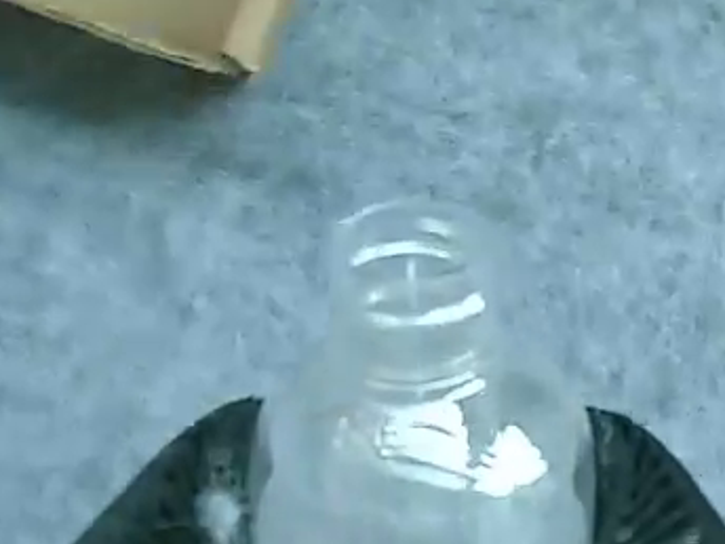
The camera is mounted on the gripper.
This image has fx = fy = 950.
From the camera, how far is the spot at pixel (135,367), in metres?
Looks like 0.220 m.

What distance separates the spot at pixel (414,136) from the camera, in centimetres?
Somewhere near 21.8 cm.

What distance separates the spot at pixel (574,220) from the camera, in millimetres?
Estimated at 221 mm.

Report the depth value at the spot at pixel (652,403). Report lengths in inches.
Maybe 8.9 in.

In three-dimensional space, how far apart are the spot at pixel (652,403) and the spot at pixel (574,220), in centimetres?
Roughly 4.9 cm.

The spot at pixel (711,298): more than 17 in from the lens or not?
No

